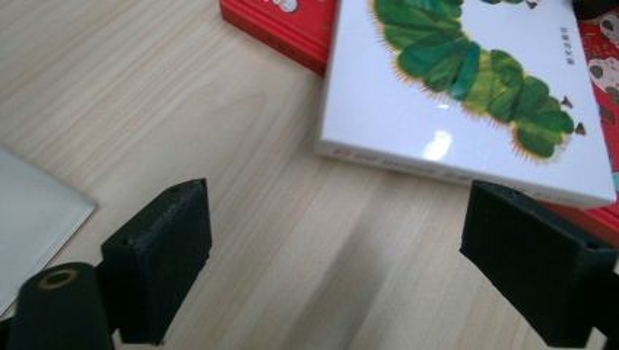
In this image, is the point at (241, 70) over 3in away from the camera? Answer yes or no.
yes
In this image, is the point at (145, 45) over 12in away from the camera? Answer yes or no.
no
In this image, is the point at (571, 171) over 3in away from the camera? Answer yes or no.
yes
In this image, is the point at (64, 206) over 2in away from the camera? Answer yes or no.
yes
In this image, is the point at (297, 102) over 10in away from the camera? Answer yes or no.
no
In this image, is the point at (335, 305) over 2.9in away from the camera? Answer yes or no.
yes
